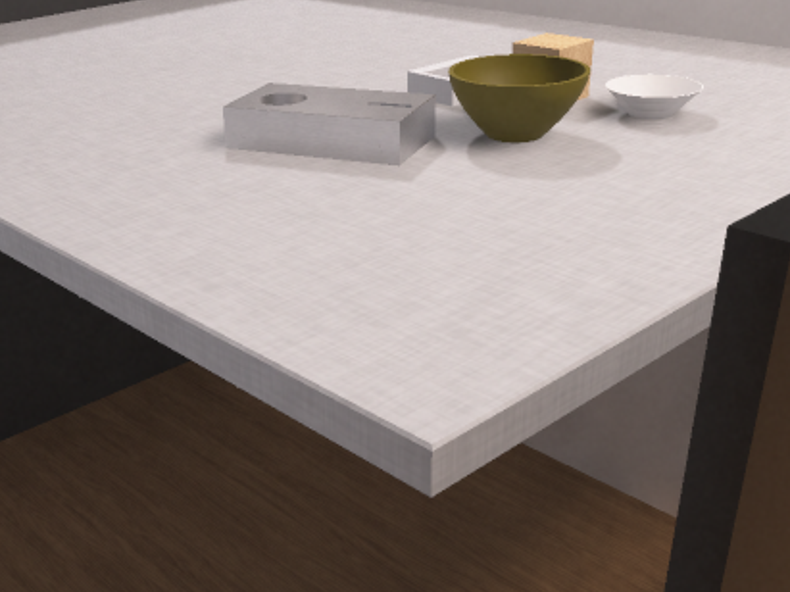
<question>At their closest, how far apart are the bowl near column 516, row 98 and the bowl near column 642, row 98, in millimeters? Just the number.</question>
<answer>45</answer>
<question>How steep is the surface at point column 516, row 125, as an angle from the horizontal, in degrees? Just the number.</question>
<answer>51</answer>
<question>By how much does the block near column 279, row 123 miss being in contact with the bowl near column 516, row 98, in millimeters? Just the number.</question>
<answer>15</answer>
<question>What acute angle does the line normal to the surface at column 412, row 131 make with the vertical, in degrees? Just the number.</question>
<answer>90</answer>
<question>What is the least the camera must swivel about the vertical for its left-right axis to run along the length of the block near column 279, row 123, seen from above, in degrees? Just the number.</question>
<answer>21</answer>
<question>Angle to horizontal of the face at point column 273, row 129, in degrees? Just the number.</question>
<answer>90</answer>
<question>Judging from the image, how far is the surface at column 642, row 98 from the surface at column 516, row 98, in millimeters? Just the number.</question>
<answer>140</answer>
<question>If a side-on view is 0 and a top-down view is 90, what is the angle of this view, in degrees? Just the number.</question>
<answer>25</answer>
